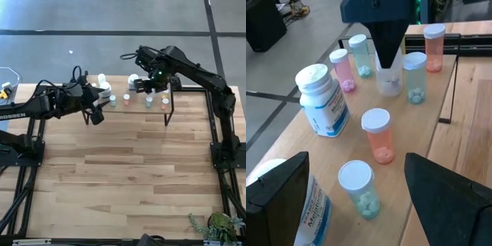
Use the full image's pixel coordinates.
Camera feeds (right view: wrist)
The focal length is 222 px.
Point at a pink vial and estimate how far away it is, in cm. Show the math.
Location: (378, 135)
Edges: (367, 137), (391, 135)
Size in the image = √((391 - 367)² + (137 - 135)²) = 24 px
Actual size ≈ 2.3 cm
Distance = focal length × actual size / size in the image = 222 × 2.3 / 24 = 21.3 cm
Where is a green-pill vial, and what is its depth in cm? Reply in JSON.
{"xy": [359, 189], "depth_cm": 16.3}
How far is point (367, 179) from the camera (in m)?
0.165
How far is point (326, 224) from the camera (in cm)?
20.2
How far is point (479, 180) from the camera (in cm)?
34.0
